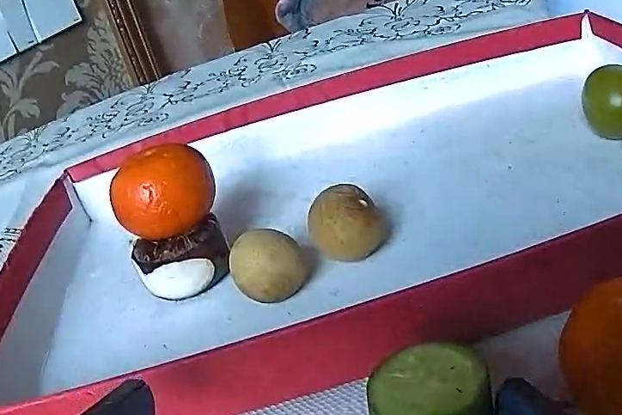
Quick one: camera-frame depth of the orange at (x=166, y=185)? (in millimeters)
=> around 242 mm
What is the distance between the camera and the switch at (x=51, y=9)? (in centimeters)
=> around 90.1 cm
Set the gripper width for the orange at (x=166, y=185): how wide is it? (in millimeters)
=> around 42 mm
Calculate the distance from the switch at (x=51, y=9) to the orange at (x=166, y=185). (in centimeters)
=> around 82.3 cm
